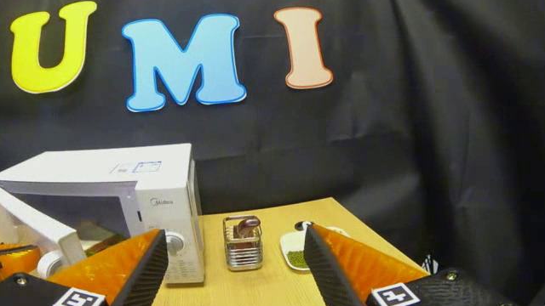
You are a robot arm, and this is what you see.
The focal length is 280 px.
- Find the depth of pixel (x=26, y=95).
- Pixel (x=26, y=95) sits about 562 millimetres away.
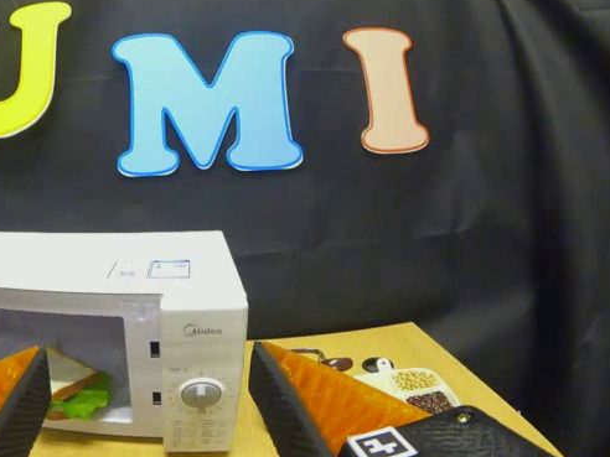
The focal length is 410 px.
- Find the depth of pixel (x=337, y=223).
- Pixel (x=337, y=223) sits about 778 millimetres away.
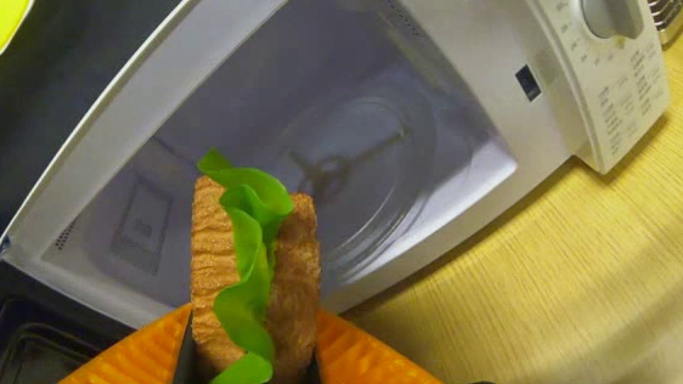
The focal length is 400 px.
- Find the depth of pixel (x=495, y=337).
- Pixel (x=495, y=337) sits about 210 millimetres away.
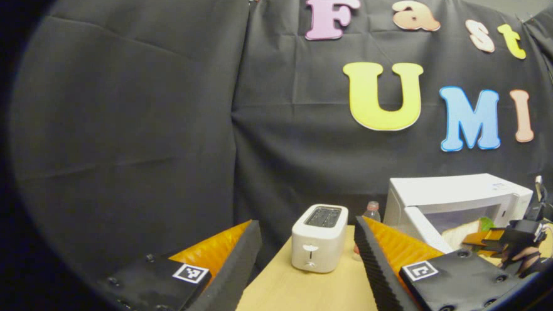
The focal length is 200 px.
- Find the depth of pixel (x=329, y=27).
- Pixel (x=329, y=27) sits about 778 millimetres away.
